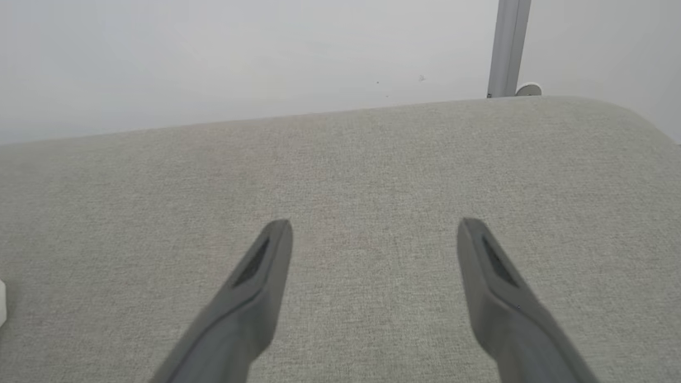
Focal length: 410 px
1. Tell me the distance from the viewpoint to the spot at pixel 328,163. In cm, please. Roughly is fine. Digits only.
37
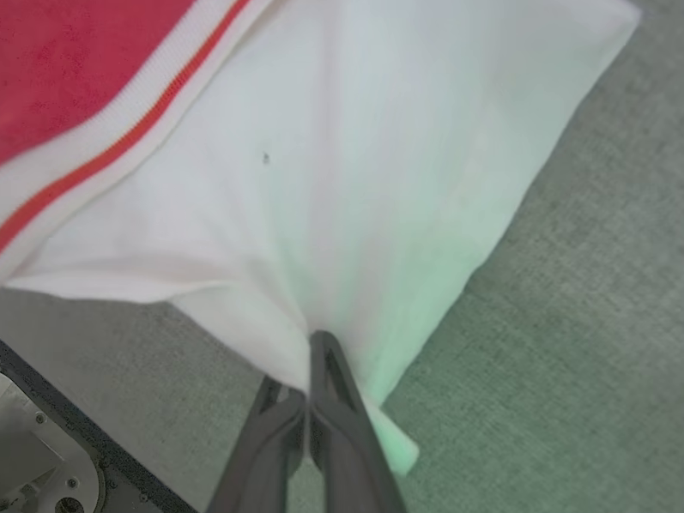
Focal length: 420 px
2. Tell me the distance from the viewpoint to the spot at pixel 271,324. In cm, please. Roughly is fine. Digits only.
10
